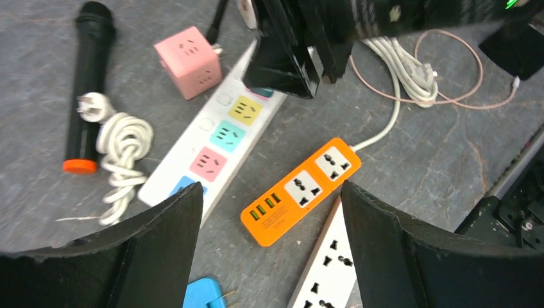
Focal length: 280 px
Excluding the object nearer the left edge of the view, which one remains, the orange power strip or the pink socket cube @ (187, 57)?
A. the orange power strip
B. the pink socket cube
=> A
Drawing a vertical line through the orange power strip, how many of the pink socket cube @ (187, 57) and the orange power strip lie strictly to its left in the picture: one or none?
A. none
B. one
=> B
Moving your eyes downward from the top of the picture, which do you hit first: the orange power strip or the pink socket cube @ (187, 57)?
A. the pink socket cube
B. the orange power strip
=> A
